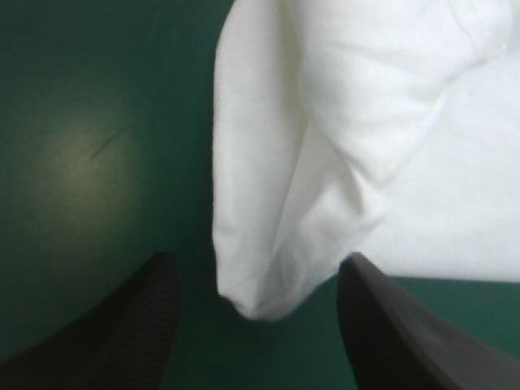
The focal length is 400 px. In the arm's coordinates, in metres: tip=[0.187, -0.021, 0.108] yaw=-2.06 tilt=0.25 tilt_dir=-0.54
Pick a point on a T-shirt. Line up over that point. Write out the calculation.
T-shirt: at (366, 122)
Spot straight below the gripper: (261, 280)
Offset right in the image ~ 0.025 m
Offset up in the image ~ 0.046 m
Image right, in the arm's axes = (cos(yaw), sin(yaw)) = (cos(-2.06), sin(-2.06)) = (-0.470, -0.883)
Image up, in the arm's axes = (-sin(yaw), cos(yaw)) = (0.883, -0.470)
Move = offset right * image right + offset up * image up = 0.025 * (-0.470, -0.883) + 0.046 * (0.883, -0.470) = (0.029, -0.044) m
Goal = tip + move = (0.187, -0.021) + (0.029, -0.044) = (0.216, -0.065) m
Length of the move = sqrt(0.029**2 + (-0.044)**2) = 0.053 m
Lined up already (within 0.02 m)? 0.053 >= 0.02, so no
